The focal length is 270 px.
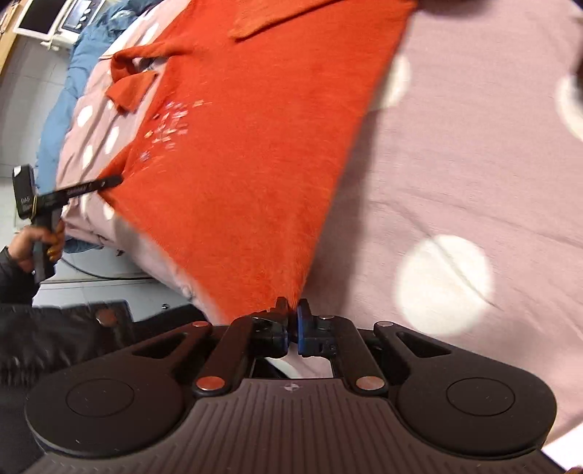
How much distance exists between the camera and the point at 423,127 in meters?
0.172

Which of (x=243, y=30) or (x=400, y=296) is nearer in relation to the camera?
(x=400, y=296)

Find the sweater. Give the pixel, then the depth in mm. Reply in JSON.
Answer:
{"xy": [248, 153], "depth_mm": 251}

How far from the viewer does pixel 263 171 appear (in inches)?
9.37

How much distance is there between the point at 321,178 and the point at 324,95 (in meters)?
0.081

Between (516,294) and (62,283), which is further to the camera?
(62,283)

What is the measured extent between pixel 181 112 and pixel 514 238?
397 millimetres

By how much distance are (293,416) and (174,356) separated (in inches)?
1.48

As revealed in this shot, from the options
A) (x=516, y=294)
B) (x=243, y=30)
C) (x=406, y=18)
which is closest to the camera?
(x=516, y=294)

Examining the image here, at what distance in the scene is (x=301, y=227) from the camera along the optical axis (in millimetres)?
204

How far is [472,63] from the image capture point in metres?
0.145

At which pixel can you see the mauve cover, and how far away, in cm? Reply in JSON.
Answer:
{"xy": [456, 175], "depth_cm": 16.0}

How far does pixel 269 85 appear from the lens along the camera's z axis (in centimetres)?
24.9

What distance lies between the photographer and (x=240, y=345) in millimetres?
72

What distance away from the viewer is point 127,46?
52.8 cm

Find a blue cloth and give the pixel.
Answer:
(58,120)

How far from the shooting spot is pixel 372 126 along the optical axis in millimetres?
195

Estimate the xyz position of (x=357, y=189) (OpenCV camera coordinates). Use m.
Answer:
(0.050, -0.036, 0.201)

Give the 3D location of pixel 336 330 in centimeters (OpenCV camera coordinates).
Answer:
(1.5, 3.2, 8.6)

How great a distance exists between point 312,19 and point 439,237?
0.848 feet
